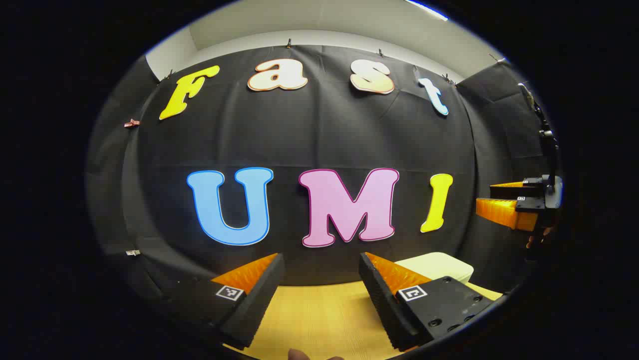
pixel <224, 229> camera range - 36.6 cm
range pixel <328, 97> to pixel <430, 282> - 47.5 cm
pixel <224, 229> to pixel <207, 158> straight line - 22.8 cm
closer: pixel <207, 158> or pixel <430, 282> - pixel <430, 282>
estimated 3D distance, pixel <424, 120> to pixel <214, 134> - 64.4 cm
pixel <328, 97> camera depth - 38.9 cm
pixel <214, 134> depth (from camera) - 37.3 cm
